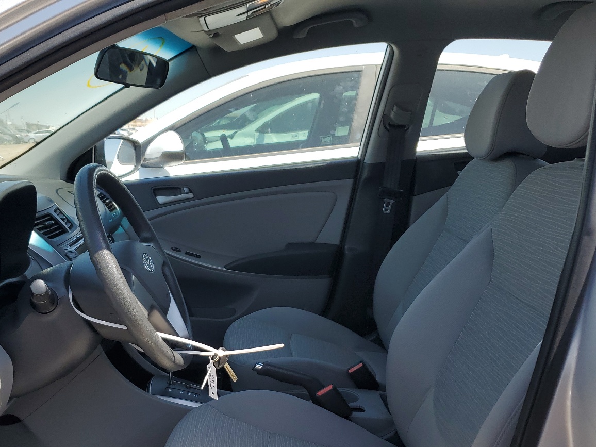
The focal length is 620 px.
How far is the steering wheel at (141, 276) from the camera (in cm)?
104.0
